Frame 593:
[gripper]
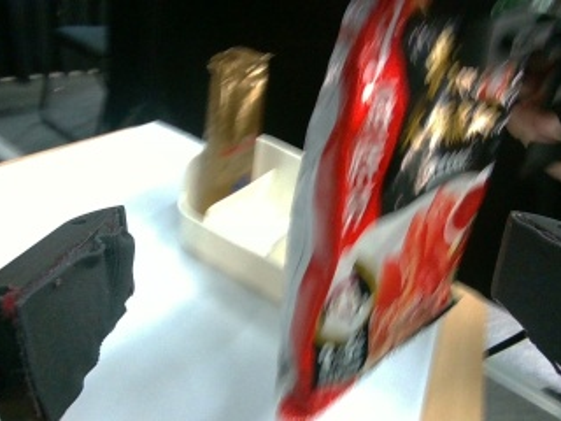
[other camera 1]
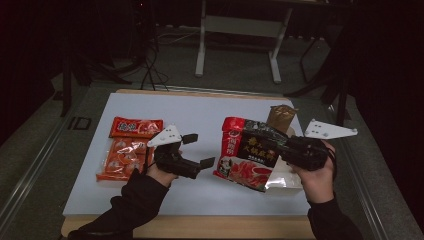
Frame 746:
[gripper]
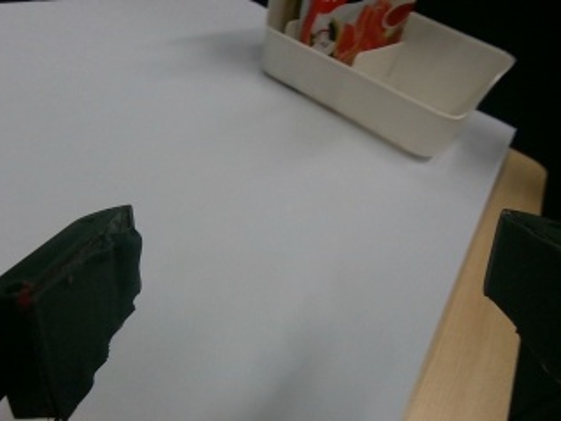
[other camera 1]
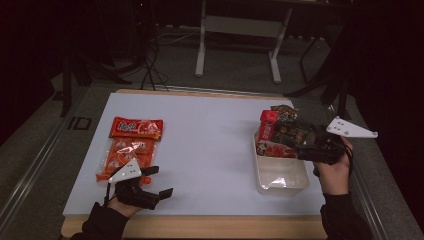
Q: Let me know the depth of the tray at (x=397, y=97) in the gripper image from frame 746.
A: 34.4 centimetres
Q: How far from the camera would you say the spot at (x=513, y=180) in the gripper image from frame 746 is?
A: 43.4 centimetres
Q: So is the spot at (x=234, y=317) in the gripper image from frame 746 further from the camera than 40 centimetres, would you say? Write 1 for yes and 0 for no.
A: 0
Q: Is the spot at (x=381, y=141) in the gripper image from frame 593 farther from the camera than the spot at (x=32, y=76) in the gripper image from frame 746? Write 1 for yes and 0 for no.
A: 0
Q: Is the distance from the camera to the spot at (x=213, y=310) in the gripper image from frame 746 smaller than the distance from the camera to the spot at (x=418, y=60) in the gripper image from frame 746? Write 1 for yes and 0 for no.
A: 1
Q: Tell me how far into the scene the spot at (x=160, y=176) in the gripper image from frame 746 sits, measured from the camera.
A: 25.8 centimetres
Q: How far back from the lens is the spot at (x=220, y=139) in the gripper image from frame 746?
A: 31.0 centimetres
